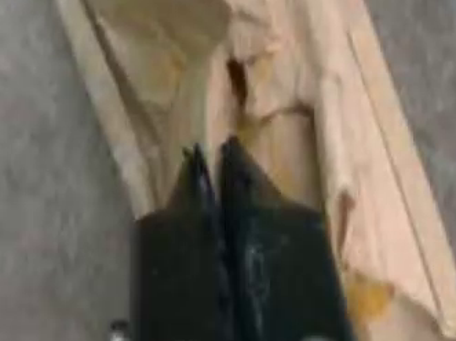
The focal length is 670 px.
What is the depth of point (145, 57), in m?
0.154
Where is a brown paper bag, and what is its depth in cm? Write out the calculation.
Position in the image: (215, 17)
Endpoints: (109, 145), (380, 50)
Size in the image = √((380 − 109)² + (145 − 50)²) = 287 px
Physical size ≈ 6.3 cm
Depth = focal length × physical size ÷ size in the image = 670 × 6.3 ÷ 287 = 14.7 cm
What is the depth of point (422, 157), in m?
0.178
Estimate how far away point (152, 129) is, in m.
0.155
